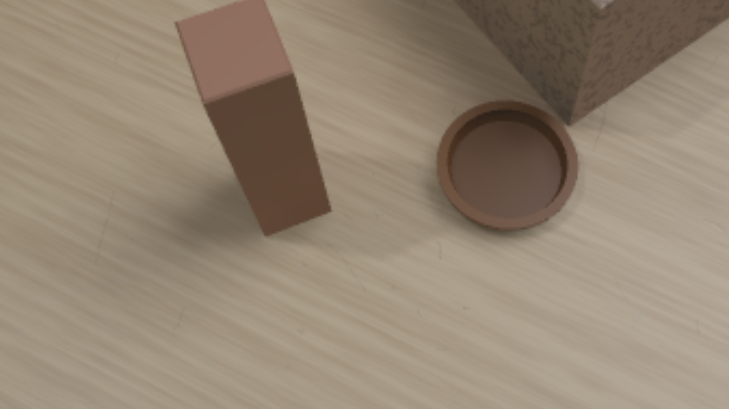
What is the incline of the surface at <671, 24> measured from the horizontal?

90°

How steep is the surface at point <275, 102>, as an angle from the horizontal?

90°

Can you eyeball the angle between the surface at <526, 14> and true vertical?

0°

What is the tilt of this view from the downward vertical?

24°

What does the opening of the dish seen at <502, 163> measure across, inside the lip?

4cm

